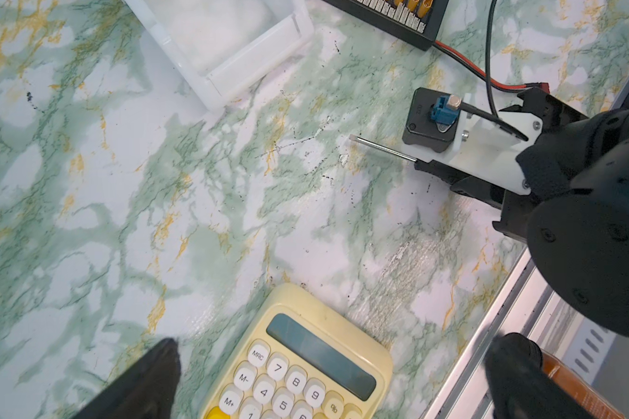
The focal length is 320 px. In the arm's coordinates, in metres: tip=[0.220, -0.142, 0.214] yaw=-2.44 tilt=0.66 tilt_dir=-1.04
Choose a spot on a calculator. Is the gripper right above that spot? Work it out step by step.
Calculator: at (295, 390)
Spot straight below the gripper: (297, 275)
Error right in the image ≈ -0.002 m
Error up in the image ≈ -0.082 m
Image right, in the arm's axes = (cos(yaw), sin(yaw)) = (cos(-2.44), sin(-2.44)) = (-0.764, -0.645)
Image up, in the arm's axes = (-sin(yaw), cos(yaw)) = (0.645, -0.764)
Move = error right · image right + error up · image up = -0.002 · (-0.764, -0.645) + (-0.082) · (0.645, -0.764) = (-0.051, 0.064) m
Target = tip + move = (0.220, -0.142) + (-0.051, 0.064) = (0.169, -0.078) m
Length of the move = √((-0.051)² + 0.064²) = 0.082 m
Lined up (within 0.02 m)? 0.082 ≥ 0.02, so no
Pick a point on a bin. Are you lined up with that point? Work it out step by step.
Bin: at (255, 58)
Spot straight below the gripper: (297, 275)
Error right in the image ≈ -0.040 m
Error up in the image ≈ 0.178 m
Image right, in the arm's axes = (cos(yaw), sin(yaw)) = (cos(-2.44), sin(-2.44)) = (-0.764, -0.645)
Image up, in the arm's axes = (-sin(yaw), cos(yaw)) = (0.645, -0.764)
Move = error right · image right + error up · image up = -0.040 · (-0.764, -0.645) + 0.178 · (0.645, -0.764) = (0.145, -0.110) m
Target = tip + move = (0.220, -0.142) + (0.145, -0.110) = (0.365, -0.252) m
Length of the move = √(0.145² + (-0.110)²) = 0.182 m
Lined up (within 0.02 m)? 0.182 ≥ 0.02, so no
